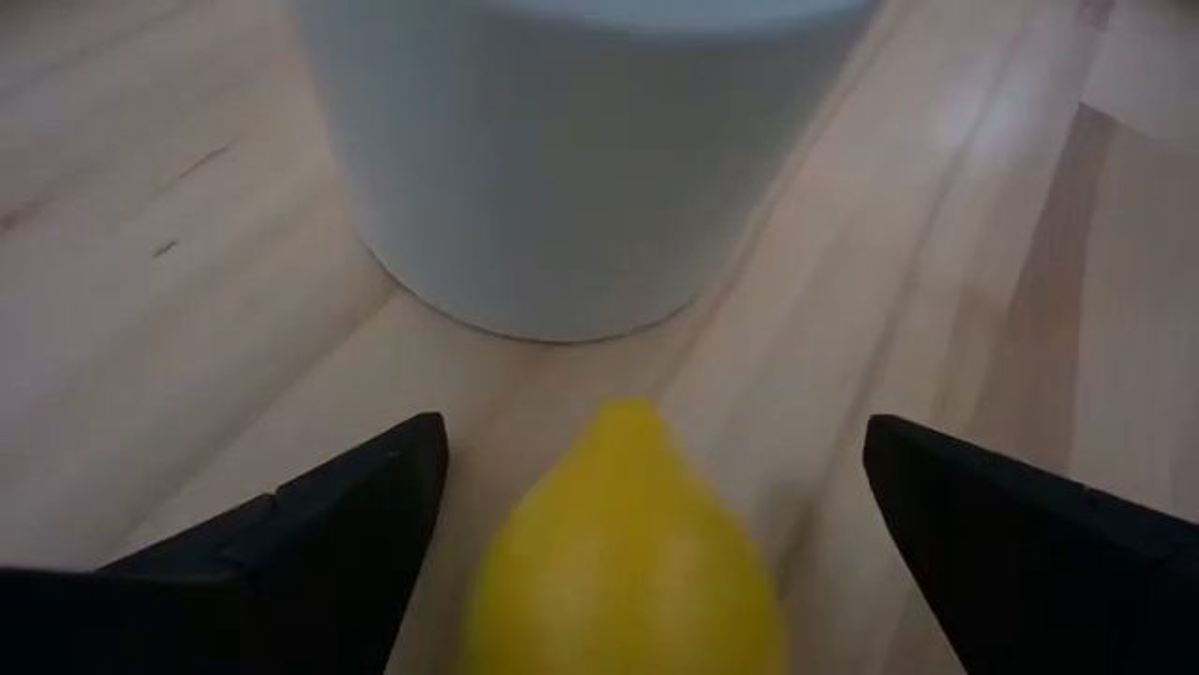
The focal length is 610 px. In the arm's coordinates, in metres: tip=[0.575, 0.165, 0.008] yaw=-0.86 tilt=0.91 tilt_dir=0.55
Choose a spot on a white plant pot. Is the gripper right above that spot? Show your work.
White plant pot: at (564, 150)
Spot straight below the gripper: (659, 449)
Error right in the picture ≈ -0.025 m
Error up in the picture ≈ 0.016 m
Picture right, in the arm's axes = (cos(yaw), sin(yaw)) = (cos(-0.86), sin(-0.86)) = (0.652, -0.758)
Picture up, in the arm's axes = (-sin(yaw), cos(yaw)) = (0.758, 0.652)
Move = error right × picture right + error up × picture up = -0.025 × (0.652, -0.758) + 0.016 × (0.758, 0.652) = (-0.004, 0.029) m
New position = tip + move = (0.575, 0.165) + (-0.004, 0.029) = (0.571, 0.194) m
Distance to move = √((-0.004)² + 0.029²) = 0.029 m
Lined up (within 0.02 m)? 0.029 ≥ 0.02, so no
